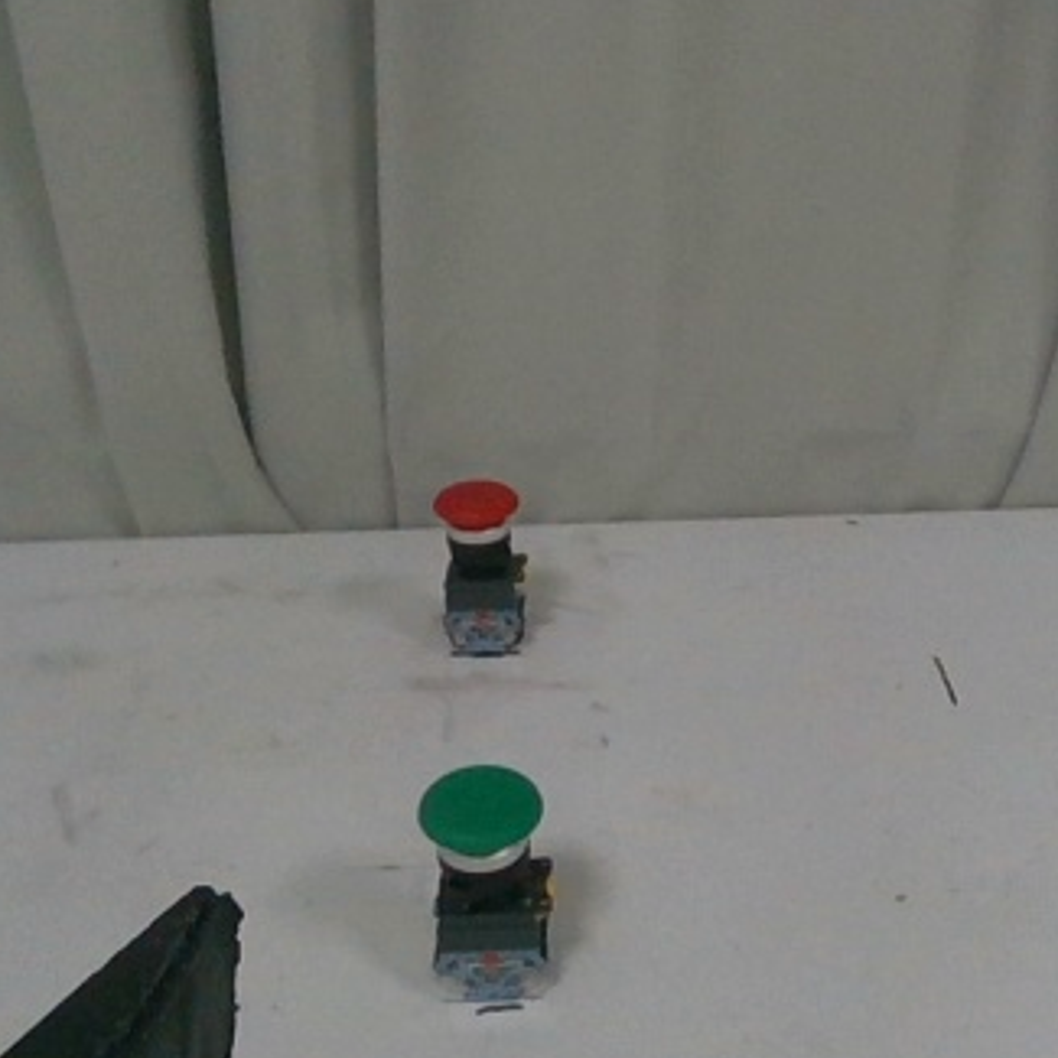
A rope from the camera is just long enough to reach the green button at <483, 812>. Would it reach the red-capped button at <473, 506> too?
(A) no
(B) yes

(A)

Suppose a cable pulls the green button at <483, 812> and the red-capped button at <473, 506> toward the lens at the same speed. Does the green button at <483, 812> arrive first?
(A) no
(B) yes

(B)

